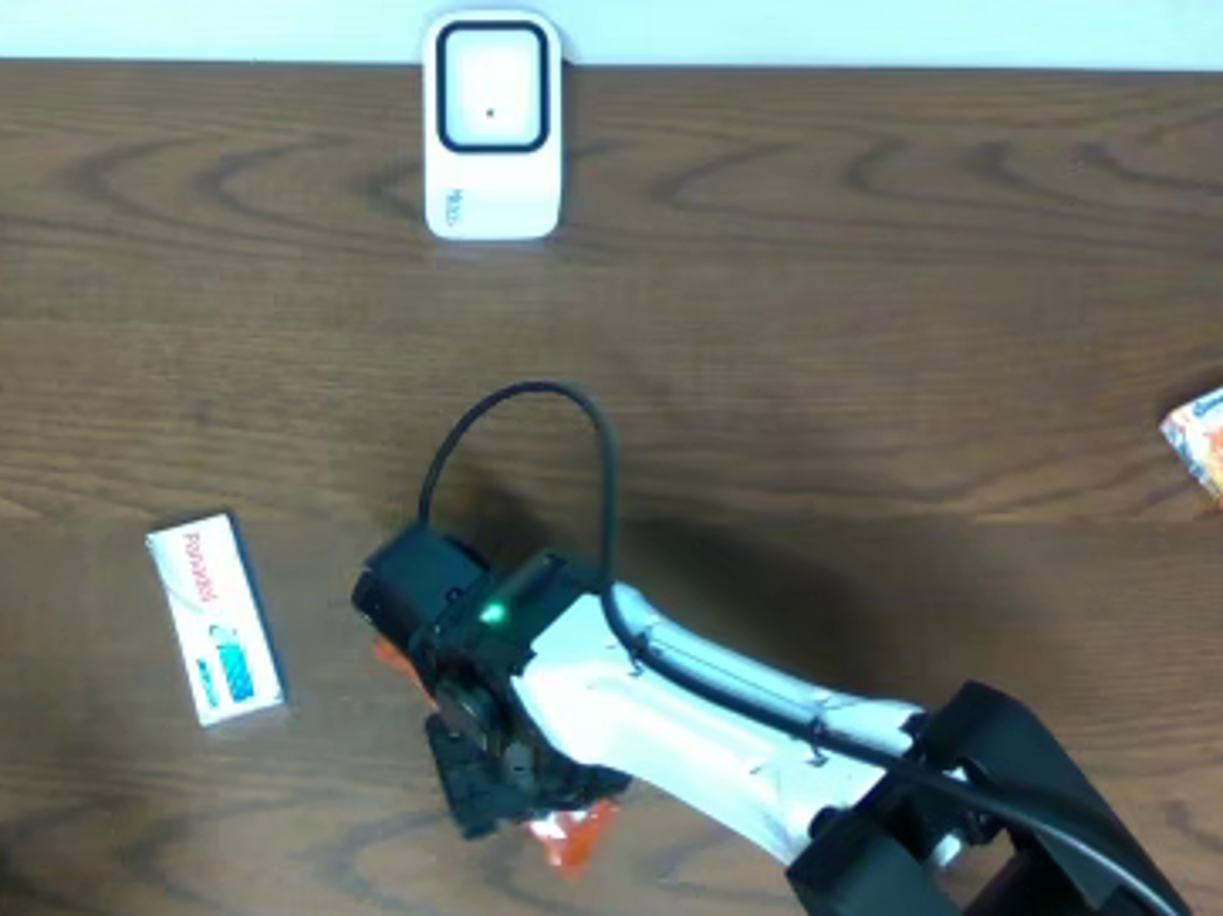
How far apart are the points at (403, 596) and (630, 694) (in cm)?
17.1
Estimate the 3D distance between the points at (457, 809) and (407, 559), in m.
0.155
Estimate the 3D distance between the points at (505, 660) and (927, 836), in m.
0.189
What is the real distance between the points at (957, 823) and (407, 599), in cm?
28.9
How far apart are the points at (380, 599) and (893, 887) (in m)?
0.339
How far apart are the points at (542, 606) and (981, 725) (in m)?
0.210
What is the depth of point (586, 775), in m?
0.814
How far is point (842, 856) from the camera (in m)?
0.472
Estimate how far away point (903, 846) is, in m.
0.469
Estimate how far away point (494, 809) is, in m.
0.811
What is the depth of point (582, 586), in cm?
64.3
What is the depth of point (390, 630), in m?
0.752
